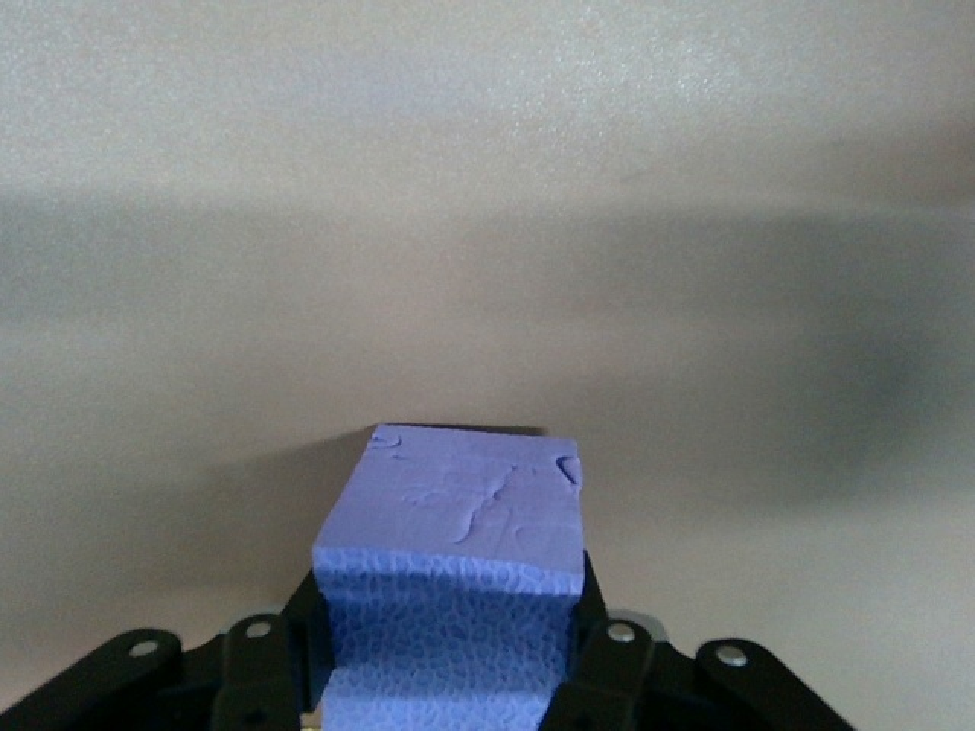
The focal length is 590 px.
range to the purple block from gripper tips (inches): 2
